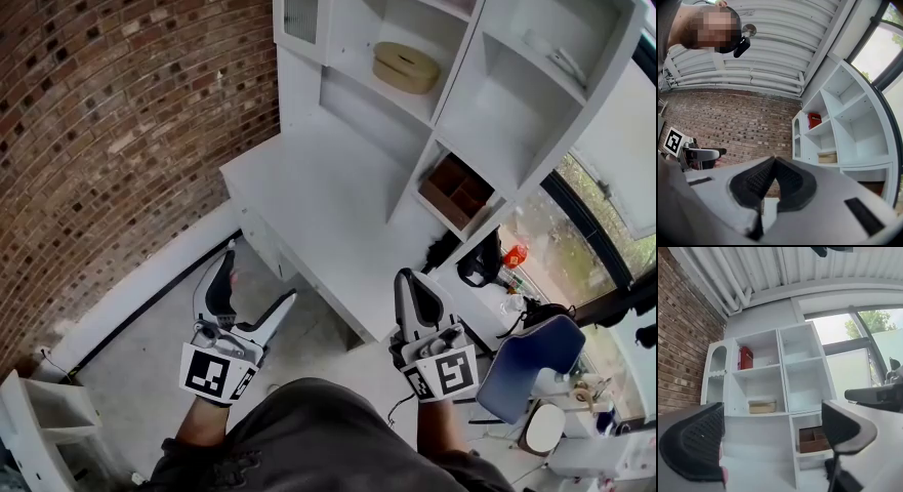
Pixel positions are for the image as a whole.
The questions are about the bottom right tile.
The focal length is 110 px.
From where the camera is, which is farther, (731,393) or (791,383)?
(791,383)

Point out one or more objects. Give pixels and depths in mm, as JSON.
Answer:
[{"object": "red box", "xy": [744, 358], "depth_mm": 899}]

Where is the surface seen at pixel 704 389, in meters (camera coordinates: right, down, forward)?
(-0.625, 0.181, 0.770)

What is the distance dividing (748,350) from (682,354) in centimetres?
61.4

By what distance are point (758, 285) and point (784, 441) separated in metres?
1.981

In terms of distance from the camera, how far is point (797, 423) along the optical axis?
0.906m

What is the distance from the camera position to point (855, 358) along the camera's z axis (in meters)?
1.286

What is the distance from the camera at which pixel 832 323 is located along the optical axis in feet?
4.999

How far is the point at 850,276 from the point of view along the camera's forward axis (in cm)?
114.6

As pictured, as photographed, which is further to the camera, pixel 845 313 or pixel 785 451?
pixel 845 313

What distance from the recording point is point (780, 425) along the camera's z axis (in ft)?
3.026

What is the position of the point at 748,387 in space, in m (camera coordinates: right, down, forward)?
(-0.295, 0.176, 0.977)

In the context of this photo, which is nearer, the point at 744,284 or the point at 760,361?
the point at 760,361

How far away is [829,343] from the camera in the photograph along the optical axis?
1400 mm

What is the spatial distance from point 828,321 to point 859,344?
2.032 feet

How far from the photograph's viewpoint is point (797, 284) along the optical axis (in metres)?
1.278

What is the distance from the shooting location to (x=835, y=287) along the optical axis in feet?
4.006

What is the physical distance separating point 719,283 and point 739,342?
2.380 feet
